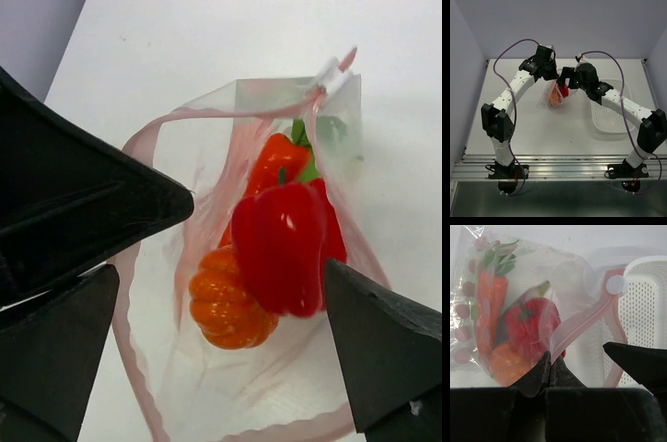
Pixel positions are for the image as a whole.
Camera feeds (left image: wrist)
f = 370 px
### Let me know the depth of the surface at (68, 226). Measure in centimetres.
That's 12.6 centimetres.

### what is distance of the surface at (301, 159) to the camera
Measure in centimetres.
28.3 centimetres or so.

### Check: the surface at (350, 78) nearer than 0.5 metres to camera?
Yes

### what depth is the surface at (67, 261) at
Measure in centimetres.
The camera is 12.6 centimetres from the surface at (67, 261).

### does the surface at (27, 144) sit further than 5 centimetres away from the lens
Yes

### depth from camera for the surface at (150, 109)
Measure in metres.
The depth is 0.489 metres.

